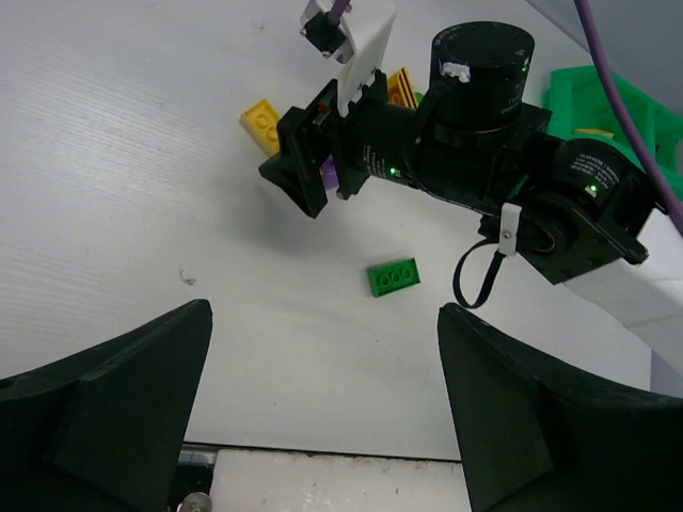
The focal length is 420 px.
Query: Should the green brick located at column 392, row 277 go down or up in the frame in order to reach the yellow lego located at column 259, row 120?
Result: Up.
Query: The green brick located at column 392, row 277: which way does the yellow lego located at column 259, row 120 have to move to get there, right or left?
Result: Right.
